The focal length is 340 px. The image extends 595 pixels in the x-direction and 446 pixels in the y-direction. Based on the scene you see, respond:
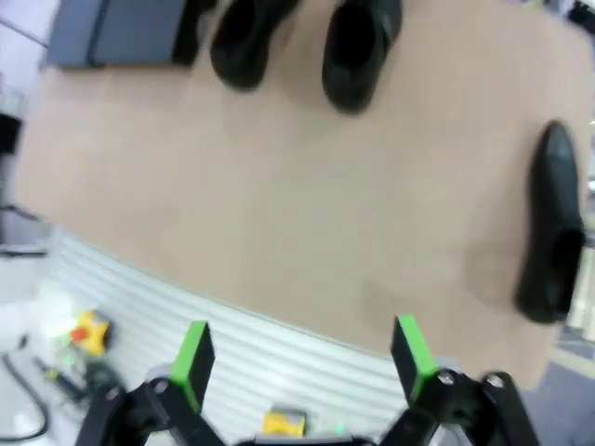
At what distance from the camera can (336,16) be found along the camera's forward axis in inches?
14.51

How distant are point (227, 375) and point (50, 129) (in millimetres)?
682

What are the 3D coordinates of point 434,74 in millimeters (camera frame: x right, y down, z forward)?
(199, -224, 423)

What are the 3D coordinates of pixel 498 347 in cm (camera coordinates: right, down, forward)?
(28.3, 16.5, 39.3)

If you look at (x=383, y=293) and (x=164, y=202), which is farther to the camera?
(x=164, y=202)

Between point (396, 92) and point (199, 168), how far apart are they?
1.038 feet

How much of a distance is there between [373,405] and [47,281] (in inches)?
34.71

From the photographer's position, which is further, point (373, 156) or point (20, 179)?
point (20, 179)

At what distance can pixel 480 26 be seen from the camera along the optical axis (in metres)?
0.402

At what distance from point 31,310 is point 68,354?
148 millimetres

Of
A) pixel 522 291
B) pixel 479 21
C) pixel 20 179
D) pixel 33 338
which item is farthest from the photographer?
pixel 20 179

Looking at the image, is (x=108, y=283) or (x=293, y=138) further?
(x=108, y=283)

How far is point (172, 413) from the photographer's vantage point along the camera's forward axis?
0.268ft

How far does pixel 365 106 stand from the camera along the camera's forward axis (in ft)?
1.435

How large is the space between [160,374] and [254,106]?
1.503ft

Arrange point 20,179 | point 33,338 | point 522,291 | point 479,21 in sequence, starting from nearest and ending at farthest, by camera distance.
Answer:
point 522,291, point 479,21, point 33,338, point 20,179

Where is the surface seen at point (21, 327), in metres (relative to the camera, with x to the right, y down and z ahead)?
(-0.624, 0.221, 0.561)

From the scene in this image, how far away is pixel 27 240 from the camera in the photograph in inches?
74.48

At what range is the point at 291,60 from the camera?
0.475 meters

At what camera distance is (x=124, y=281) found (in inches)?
27.44

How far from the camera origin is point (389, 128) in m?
0.439

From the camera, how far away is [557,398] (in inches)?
41.72

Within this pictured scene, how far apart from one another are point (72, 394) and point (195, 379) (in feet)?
2.985
